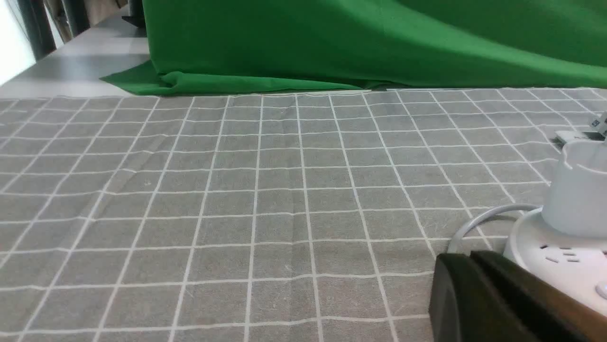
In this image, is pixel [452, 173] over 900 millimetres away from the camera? No
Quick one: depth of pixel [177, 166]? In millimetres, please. 458 millimetres
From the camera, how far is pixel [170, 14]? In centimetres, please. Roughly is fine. 56 centimetres
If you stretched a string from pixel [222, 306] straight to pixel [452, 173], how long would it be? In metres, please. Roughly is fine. 0.26 metres
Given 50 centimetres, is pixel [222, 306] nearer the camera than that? Yes
